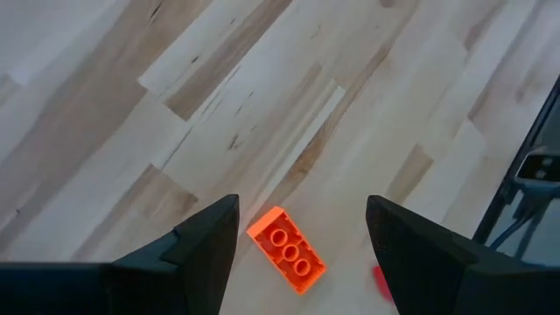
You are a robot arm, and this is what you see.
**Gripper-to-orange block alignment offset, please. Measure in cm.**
Left: 1.5 centimeters, down: 7.2 centimeters.

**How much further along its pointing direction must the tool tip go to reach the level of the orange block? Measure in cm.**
9.0 centimeters.

